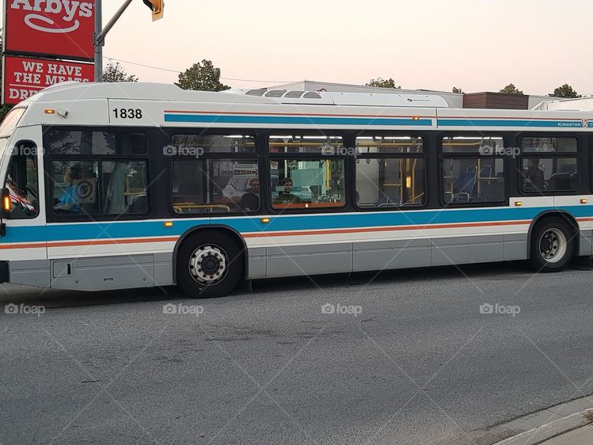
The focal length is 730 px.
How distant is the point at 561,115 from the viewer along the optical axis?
13.7 m

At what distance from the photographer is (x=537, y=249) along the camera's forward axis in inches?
524

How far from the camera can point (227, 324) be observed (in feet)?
29.9

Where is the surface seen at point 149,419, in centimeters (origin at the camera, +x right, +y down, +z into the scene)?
(-113, 150, 571)

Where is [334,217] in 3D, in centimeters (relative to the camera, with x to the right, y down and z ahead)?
(62, -8, 1182)

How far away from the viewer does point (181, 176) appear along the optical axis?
35.7 ft

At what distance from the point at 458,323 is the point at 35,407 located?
205 inches

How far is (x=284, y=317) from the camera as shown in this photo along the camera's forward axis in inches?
376

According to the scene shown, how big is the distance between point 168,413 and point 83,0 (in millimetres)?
18786

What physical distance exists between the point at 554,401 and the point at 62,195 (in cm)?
703

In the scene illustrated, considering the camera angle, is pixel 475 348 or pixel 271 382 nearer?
pixel 271 382

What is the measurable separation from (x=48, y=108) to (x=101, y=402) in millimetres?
5392

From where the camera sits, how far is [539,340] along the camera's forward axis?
326 inches

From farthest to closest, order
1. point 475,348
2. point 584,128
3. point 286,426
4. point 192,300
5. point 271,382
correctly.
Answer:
point 584,128, point 192,300, point 475,348, point 271,382, point 286,426

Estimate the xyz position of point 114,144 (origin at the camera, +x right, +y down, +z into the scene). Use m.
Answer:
(-2.59, -1.11, 10.51)

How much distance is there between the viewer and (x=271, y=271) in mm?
11366

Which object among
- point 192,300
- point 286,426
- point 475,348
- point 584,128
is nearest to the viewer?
point 286,426

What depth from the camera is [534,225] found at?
43.9ft

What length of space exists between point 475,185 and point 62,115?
23.0 ft

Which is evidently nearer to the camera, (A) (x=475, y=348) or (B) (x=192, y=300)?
(A) (x=475, y=348)

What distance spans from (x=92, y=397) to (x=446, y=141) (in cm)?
835

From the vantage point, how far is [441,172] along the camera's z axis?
12.6 m

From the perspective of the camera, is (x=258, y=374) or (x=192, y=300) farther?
(x=192, y=300)
